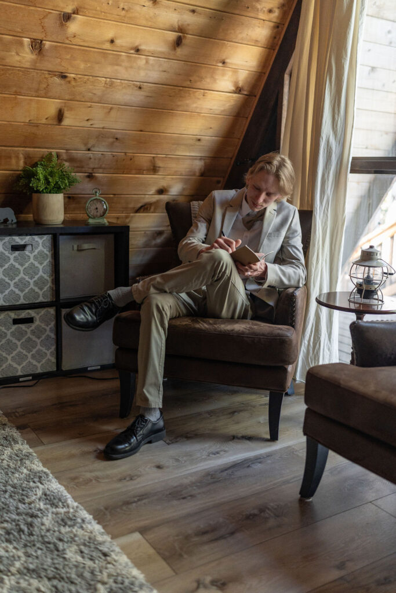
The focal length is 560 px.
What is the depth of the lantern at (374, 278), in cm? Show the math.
Edge pixels: (372, 245), (372, 304)
True size ~ 24.6 cm
Size in pixels = 304 - 245 = 59 px
Depth = focal length * true size / size in pixels = 560 * 24.6 / 59 = 233.5 cm
